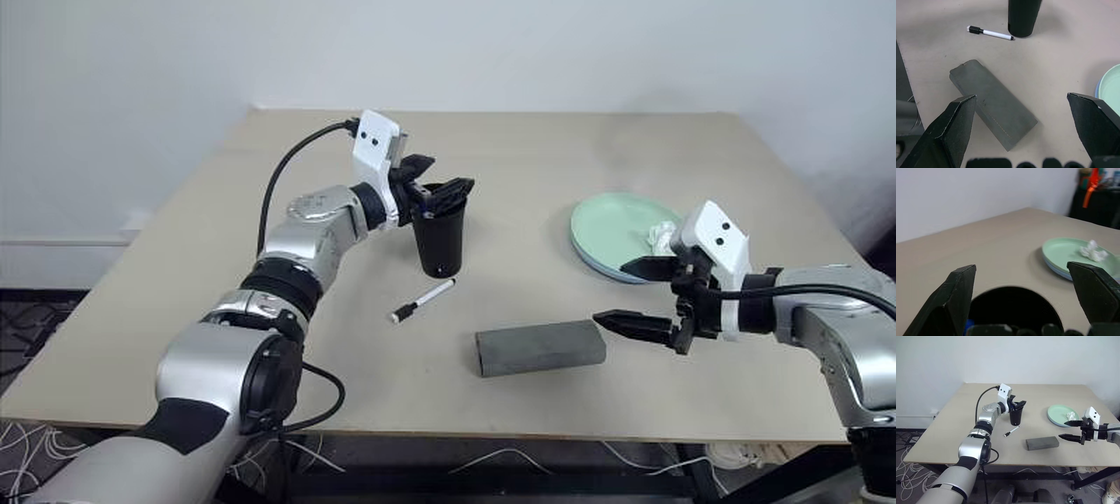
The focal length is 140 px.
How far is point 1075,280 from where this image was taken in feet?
0.301

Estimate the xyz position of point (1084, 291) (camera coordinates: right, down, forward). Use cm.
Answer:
(4.6, 2.3, 8.1)

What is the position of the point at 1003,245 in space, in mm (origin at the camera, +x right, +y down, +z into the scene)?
(-15, -22, 441)

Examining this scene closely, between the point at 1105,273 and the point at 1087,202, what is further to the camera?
the point at 1087,202

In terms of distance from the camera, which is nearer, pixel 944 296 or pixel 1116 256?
pixel 944 296

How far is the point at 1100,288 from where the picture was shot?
0.067 metres

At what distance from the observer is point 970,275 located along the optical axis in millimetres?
91

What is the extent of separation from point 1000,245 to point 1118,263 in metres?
0.317

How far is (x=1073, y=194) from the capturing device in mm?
1037

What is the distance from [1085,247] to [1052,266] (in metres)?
0.145

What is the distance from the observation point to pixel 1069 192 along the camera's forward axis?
39.36 inches

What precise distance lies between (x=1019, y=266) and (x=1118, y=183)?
1.161m

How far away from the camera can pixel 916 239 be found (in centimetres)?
47.4

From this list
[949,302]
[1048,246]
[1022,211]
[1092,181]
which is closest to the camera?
[949,302]

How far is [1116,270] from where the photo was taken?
0.315 m

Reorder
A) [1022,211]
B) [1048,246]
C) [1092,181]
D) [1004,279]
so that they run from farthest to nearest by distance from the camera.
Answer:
1. [1092,181]
2. [1022,211]
3. [1048,246]
4. [1004,279]

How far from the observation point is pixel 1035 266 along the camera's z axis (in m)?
0.352

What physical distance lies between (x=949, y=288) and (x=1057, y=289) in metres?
0.261

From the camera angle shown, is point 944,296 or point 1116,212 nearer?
point 944,296

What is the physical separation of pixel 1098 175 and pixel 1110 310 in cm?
120.3

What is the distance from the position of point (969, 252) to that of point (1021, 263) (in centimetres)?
15.8

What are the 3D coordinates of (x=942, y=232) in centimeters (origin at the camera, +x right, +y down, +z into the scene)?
(-24.8, -7.5, 51.5)

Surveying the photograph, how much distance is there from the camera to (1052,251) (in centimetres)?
38.7
